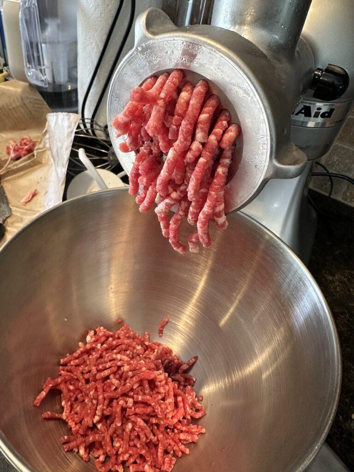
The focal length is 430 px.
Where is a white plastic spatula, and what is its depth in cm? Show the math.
Pixel: (91, 169)
Edges: (79, 149), (104, 190)
Span in the image = √((104 - 79)² + (190 - 149)²) = 48 px
Actual span ≈ 5.0 cm
Distance = focal length × actual span / span in the image = 430 × 5.0 / 48 = 44.8 cm
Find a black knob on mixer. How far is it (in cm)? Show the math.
Pixel: (330, 82)
Edges: (313, 96), (345, 71)
Span in the image = √((345 - 313)² + (96 - 71)²) = 41 px
Actual span ≈ 2.7 cm
Distance = focal length × actual span / span in the image = 430 × 2.7 / 41 = 28.3 cm
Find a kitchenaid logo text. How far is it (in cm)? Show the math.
Pixel: (312, 114)
Edges: (293, 111), (333, 113)
Span in the image = √((333 - 293)² + (113 - 111)²) = 40 px
Actual span ≈ 2.8 cm
Distance = focal length × actual span / span in the image = 430 × 2.8 / 40 = 30.1 cm
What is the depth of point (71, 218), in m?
0.355
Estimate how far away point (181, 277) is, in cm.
38.7
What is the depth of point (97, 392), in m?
0.327
